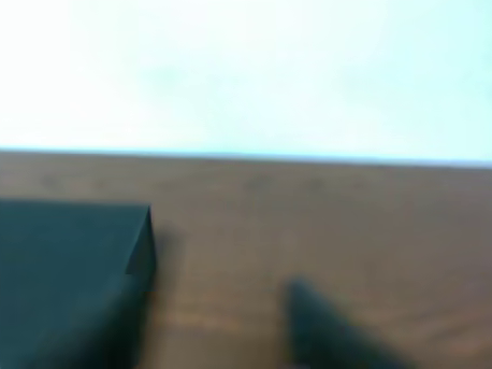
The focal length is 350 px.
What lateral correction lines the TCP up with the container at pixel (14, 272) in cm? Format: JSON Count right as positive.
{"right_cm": -15.9}
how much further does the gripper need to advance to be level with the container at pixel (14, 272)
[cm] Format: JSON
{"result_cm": 15.5}
